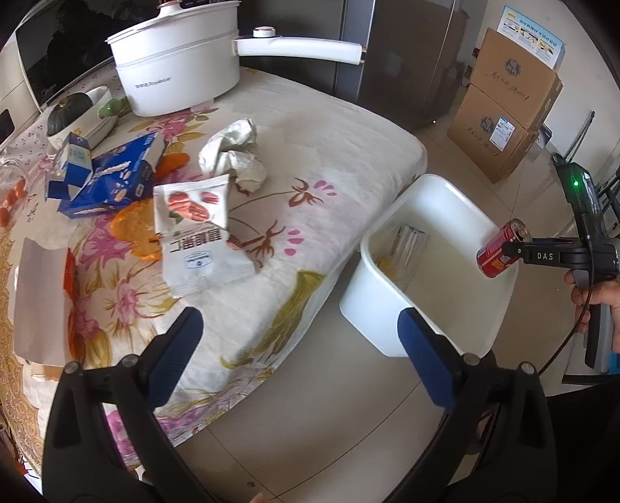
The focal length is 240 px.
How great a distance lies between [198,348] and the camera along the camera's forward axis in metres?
0.151

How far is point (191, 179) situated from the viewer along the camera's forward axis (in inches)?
9.28

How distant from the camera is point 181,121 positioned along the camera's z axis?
11.85 inches

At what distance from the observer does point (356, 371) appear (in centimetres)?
41.8

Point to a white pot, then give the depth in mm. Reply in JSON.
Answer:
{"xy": [178, 74], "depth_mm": 244}

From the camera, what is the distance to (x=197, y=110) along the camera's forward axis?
317 mm

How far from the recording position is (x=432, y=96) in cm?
65.2

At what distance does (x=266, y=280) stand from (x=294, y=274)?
0.022 m

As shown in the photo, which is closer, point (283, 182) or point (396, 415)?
point (283, 182)

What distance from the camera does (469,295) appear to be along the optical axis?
35.3cm

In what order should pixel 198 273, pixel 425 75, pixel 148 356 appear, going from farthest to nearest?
pixel 425 75
pixel 198 273
pixel 148 356

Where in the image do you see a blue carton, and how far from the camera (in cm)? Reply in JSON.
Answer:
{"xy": [116, 178], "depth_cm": 18.3}

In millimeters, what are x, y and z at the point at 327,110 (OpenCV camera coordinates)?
(41, -199, 316)

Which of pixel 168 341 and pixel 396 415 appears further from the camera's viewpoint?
pixel 396 415

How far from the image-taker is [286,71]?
53.4cm

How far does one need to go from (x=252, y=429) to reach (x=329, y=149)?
1.625 ft

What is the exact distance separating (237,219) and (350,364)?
375mm

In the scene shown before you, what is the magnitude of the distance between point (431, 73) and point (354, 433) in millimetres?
995

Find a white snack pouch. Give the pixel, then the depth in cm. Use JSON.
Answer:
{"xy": [200, 236], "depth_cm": 16.9}

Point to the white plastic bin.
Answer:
(391, 224)

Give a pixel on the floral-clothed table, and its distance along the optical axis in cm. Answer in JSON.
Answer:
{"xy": [329, 155], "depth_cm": 25.9}

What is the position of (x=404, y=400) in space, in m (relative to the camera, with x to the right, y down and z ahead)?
(0.223, 0.333, 0.387)
